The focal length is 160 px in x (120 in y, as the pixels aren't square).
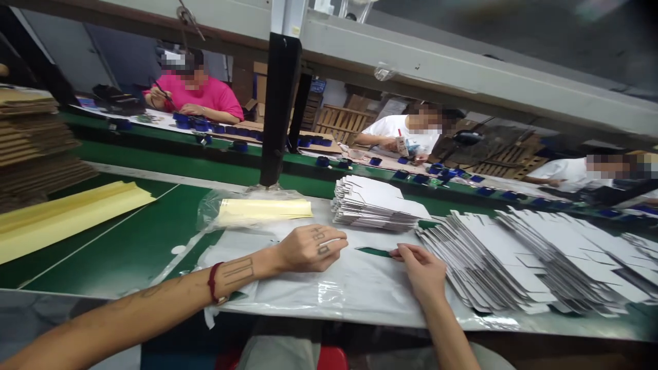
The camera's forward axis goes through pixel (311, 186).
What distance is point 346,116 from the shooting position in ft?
9.667

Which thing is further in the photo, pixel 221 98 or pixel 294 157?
pixel 221 98

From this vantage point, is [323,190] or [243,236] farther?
[323,190]

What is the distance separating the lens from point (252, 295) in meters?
0.253

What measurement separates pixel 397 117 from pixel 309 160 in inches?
29.39

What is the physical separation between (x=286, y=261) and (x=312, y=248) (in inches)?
2.10

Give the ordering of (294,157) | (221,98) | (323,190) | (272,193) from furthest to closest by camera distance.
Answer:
(221,98), (294,157), (323,190), (272,193)

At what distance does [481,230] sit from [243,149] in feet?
2.768

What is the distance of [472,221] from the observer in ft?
1.262

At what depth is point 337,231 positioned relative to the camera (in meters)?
0.256

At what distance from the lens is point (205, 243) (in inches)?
12.30

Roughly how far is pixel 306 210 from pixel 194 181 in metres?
0.358

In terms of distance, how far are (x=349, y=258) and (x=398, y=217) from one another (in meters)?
0.163

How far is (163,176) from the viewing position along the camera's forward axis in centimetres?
45.9

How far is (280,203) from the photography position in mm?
409

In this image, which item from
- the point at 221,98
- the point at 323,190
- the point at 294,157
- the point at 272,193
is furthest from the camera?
the point at 221,98

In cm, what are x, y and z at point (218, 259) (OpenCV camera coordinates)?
(-16.4, 17.1, 28.5)

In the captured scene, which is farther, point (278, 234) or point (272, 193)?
point (272, 193)

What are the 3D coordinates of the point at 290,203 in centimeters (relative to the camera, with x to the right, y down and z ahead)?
(-5.5, 5.8, 41.8)

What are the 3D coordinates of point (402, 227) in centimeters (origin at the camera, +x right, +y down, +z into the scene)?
(22.1, 13.5, 39.6)

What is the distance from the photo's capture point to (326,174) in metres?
0.853

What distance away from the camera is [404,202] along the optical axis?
0.374m

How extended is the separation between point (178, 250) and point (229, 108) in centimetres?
117.5
